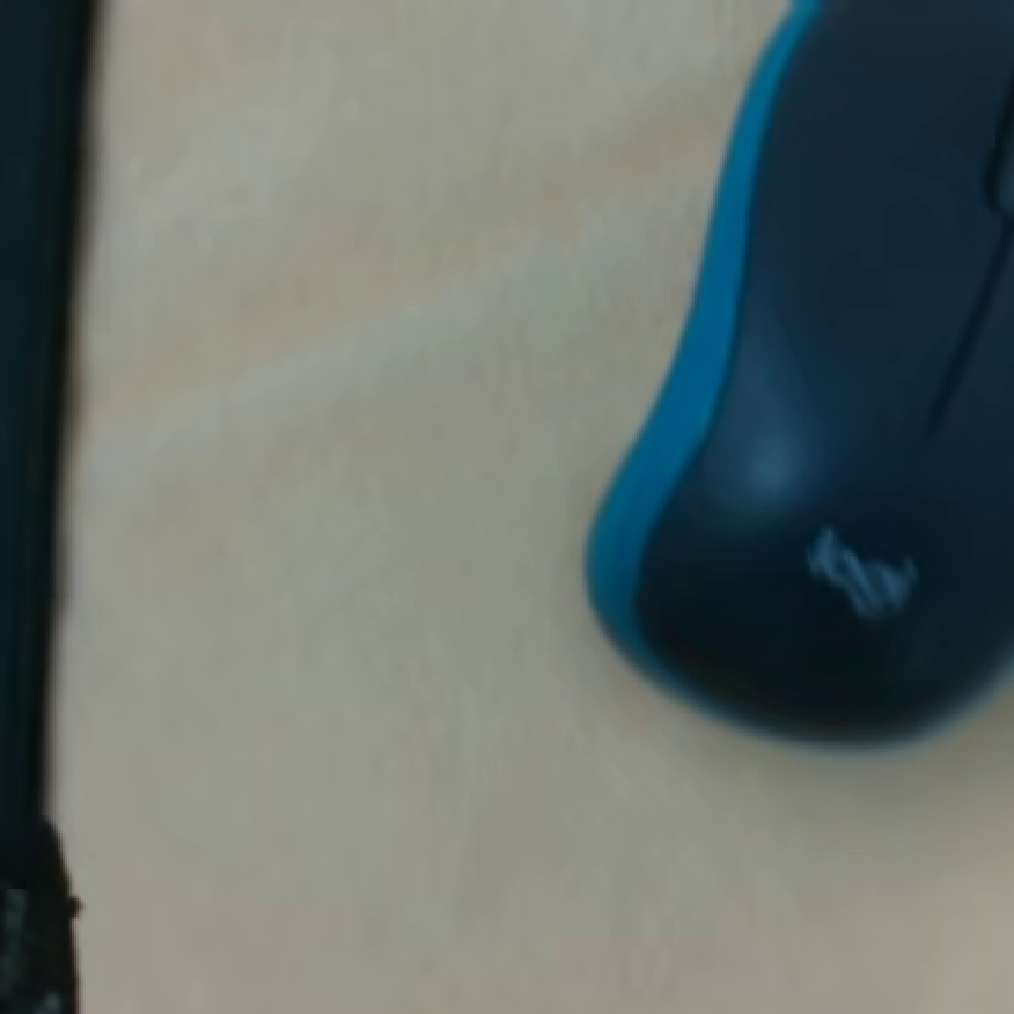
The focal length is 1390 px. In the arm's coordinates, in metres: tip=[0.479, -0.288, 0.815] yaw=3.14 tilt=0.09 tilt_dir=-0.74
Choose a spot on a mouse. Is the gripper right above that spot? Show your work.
Mouse: at (971, 265)
Going straight down, the gripper lands at: (614, 662)
Offset right in the image ≈ 0.036 m
Offset up in the image ≈ 0.049 m
Image right, in the arm's axes = (cos(yaw), sin(yaw)) = (cos(3.14), sin(3.14)) = (-1.000, 0.002)
Image up, in the arm's axes = (-sin(yaw), cos(yaw)) = (-0.002, -1.000)
Move = offset right × image right + offset up × image up = 0.036 × (-1.000, 0.002) + 0.049 × (-0.002, -1.000) = (-0.036, -0.049) m
New position = tip + move = (0.479, -0.288) + (-0.036, -0.049) = (0.443, -0.337) m
Distance to move = √((-0.036)² + (-0.049)²) = 0.061 m
Lined up (within 0.02 m)? 0.061 ≥ 0.02, so no
